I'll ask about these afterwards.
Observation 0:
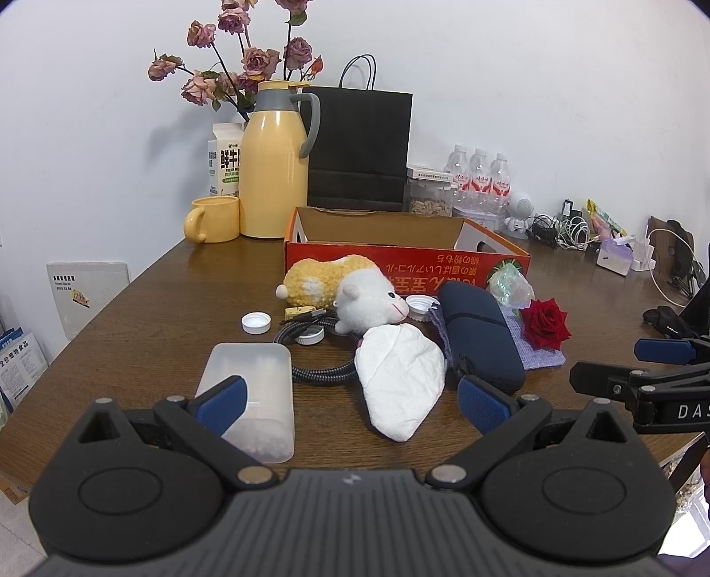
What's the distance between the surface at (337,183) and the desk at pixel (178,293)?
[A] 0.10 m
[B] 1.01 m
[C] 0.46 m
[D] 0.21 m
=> [C] 0.46 m
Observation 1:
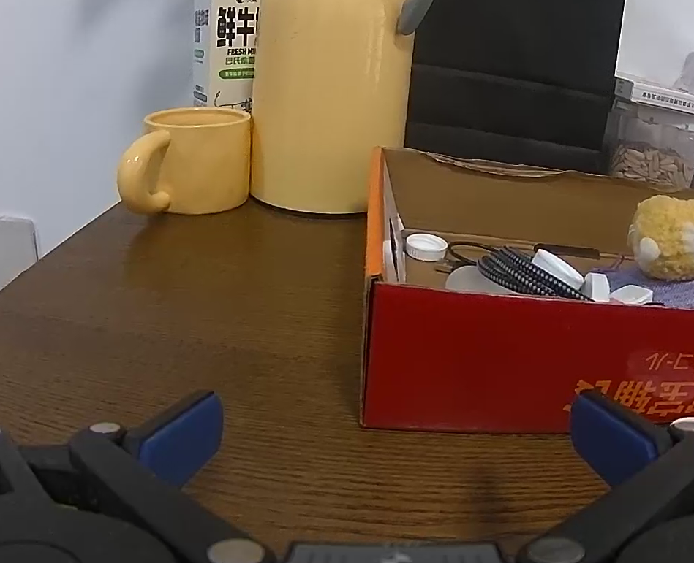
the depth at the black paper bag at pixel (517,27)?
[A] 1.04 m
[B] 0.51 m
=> [B] 0.51 m
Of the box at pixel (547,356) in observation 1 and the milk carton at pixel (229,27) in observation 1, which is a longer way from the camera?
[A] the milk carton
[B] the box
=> [A] the milk carton
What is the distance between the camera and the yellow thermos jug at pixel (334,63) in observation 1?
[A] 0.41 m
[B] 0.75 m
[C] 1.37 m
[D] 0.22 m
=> [A] 0.41 m
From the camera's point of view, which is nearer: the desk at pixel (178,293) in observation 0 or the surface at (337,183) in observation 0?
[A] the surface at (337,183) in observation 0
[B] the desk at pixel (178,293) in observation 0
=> [B] the desk at pixel (178,293) in observation 0
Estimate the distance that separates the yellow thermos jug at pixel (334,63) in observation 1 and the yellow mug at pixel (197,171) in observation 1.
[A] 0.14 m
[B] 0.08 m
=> [A] 0.14 m
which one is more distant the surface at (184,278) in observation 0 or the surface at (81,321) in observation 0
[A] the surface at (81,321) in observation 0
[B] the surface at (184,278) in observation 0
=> [A] the surface at (81,321) in observation 0
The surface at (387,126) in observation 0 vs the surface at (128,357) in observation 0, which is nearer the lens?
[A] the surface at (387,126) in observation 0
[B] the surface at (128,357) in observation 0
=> [B] the surface at (128,357) in observation 0
